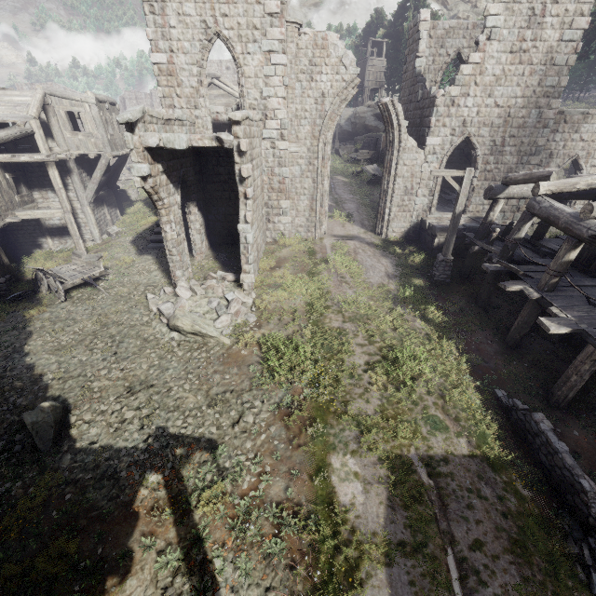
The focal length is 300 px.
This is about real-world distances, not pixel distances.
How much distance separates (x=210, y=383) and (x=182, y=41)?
47.8ft

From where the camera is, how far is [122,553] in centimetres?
560

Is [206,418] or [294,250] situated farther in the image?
[294,250]

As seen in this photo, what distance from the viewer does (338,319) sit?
11227mm

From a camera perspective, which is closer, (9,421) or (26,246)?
(9,421)

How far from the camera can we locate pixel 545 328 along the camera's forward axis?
303 inches

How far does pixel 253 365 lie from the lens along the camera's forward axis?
9461 millimetres

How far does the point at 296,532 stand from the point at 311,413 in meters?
2.74

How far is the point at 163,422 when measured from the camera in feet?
26.0

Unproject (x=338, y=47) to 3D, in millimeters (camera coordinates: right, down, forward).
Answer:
(1815, -11203, 13352)

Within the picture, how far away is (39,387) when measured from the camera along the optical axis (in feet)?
29.6

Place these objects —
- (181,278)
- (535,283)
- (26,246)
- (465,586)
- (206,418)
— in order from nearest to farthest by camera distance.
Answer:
(465,586) → (206,418) → (535,283) → (181,278) → (26,246)

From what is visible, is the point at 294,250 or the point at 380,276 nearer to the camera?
the point at 380,276

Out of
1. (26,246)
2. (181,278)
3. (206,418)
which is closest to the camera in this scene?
(206,418)

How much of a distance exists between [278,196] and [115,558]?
14.9 metres

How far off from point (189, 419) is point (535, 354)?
10904mm

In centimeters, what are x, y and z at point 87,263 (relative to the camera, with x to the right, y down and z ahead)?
(-1022, -169, 1444)

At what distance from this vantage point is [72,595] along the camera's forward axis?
5.18m

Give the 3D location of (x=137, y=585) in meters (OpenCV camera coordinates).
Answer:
(-2.84, 5.08, 5.27)

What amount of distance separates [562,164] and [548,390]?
14.9 metres

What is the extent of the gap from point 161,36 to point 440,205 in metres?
17.0

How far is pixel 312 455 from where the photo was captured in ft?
23.5

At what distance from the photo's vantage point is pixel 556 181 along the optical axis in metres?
9.30
